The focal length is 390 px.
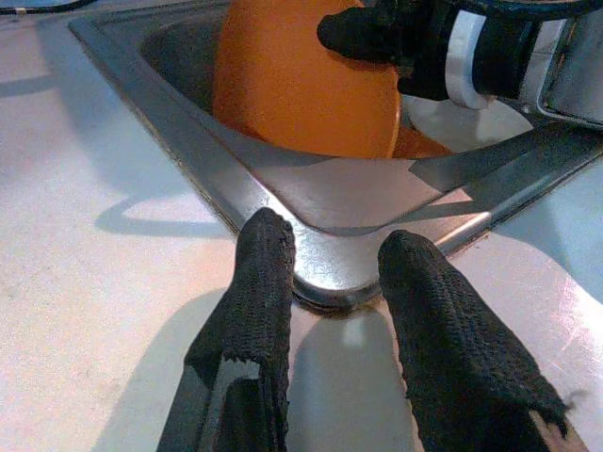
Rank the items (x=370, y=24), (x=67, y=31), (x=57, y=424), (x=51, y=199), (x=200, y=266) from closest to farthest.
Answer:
(x=57, y=424) → (x=200, y=266) → (x=51, y=199) → (x=370, y=24) → (x=67, y=31)

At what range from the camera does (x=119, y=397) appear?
10.4 centimetres

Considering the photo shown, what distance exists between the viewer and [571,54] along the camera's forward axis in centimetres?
15.9

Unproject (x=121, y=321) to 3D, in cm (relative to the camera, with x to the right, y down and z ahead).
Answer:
(-5.8, 2.9, 12.1)

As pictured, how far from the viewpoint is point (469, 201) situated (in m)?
0.152

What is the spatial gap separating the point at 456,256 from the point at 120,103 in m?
0.212

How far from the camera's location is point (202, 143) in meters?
0.187

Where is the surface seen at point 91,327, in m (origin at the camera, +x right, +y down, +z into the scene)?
(-0.066, 0.030, 0.120)

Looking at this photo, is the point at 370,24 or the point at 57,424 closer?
the point at 57,424

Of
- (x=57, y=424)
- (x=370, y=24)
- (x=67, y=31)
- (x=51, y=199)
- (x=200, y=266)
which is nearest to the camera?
(x=57, y=424)

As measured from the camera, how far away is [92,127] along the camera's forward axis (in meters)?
0.212

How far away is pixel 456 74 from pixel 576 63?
5.0cm

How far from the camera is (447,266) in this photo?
0.264ft

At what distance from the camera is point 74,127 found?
8.36 inches

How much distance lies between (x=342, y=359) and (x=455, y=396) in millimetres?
50

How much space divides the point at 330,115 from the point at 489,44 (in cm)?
11.8

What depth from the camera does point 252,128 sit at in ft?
1.117

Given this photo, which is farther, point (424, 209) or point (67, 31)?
point (67, 31)

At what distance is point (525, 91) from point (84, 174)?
21.2 cm

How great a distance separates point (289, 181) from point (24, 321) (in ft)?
0.349

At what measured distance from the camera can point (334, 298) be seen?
4.54 inches

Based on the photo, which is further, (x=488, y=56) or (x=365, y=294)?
(x=488, y=56)

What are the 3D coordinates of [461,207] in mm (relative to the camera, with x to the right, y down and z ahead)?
(62, -9, 149)
